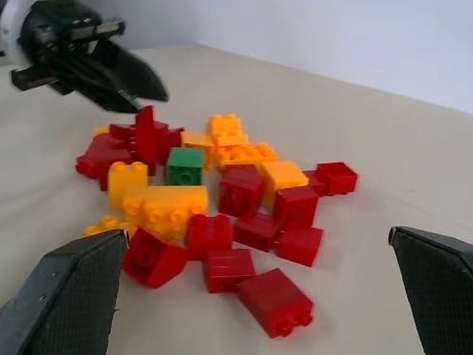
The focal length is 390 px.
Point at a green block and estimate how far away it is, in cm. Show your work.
Location: (185, 166)
Opposite edges: (166, 166), (202, 166)
Span in the image = 202 - 166 = 36 px
Real span ≈ 3.1 cm
Distance from the camera = focal length · real span / span in the image = 390 · 3.1 / 36 = 33.6 cm
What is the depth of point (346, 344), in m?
0.225
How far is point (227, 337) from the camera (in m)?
0.223
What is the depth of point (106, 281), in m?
0.087
